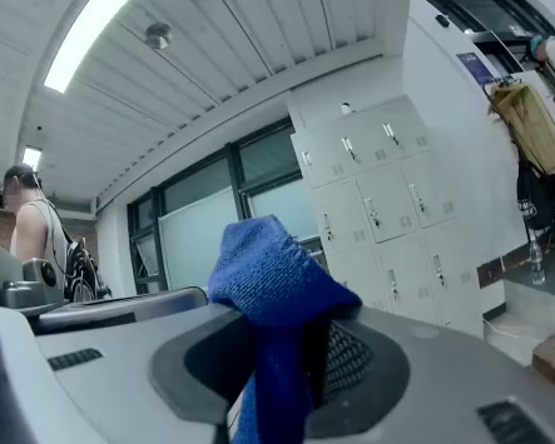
Estimate the distance between the camera and the cloth at pixel <272, 319>. [feet] Just the number.
0.3

Can you tell how far the spot at <192, 175> is from the camera in feet? Just the number.
9.3

For this photo, is the spot at <414, 113> or the spot at <145, 95> closer to the camera?
spot at <414, 113>

Is the spot at <109, 250> more in the foreground than the spot at <387, 257>? (Y/N)
N

What's the camera depth reading for the spot at <189, 228> in feet? Just the number.
8.8

4 ft — is the spot at <168, 131> closer than that to the camera? (Y/N)
N

What's the distance between the cloth at pixel <272, 319> and the spot at <414, 113> in feet? Just the number.
5.1

